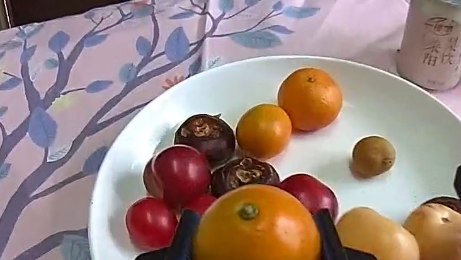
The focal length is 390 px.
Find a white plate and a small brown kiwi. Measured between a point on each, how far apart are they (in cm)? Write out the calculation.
White plate: at (424, 114), depth ≈ 27.4 cm
Small brown kiwi: at (372, 156), depth ≈ 24.9 cm
Difference across the image ≈ 5.8 cm
Depth difference = 27.4 − 24.9 = 2.5 cm
Straight-line distance = √(difference across the image² + depth difference²) = √(5.8² + 2.5²) = 6.3 cm
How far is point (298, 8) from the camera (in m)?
0.433
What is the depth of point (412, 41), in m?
0.320
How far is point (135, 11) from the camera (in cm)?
43.5
